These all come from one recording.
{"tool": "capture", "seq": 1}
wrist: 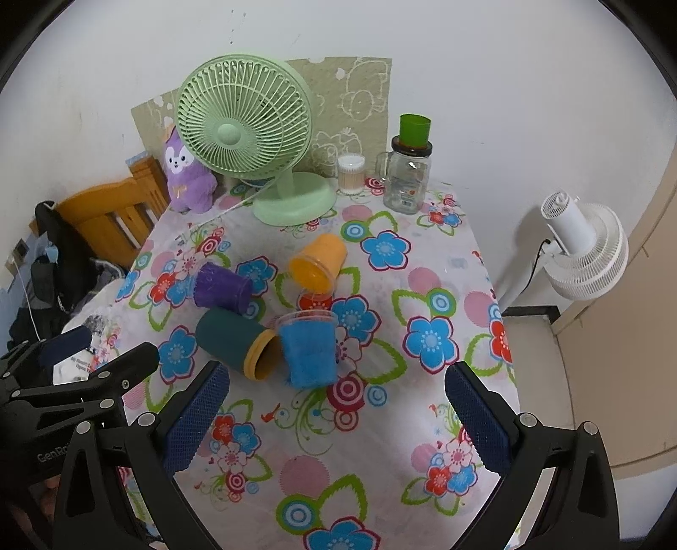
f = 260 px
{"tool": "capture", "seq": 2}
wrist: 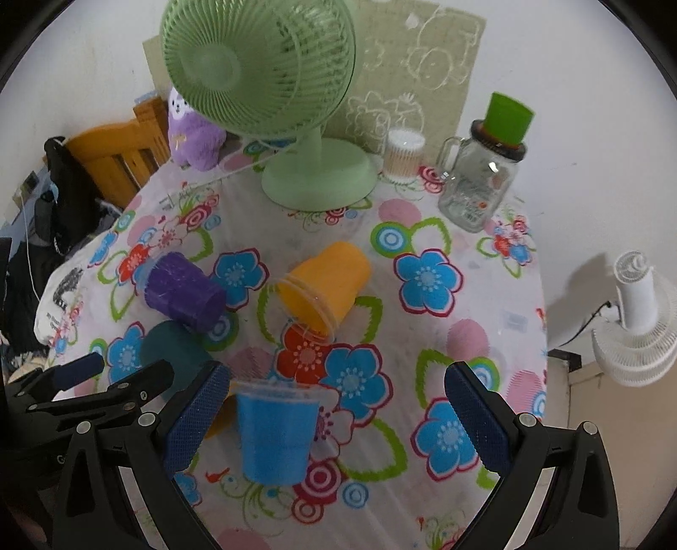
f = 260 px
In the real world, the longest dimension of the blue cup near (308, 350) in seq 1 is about 3.4 inches.
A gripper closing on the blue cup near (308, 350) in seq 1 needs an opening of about 2.4 inches.
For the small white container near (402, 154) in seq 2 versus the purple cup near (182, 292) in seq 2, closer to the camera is the purple cup.
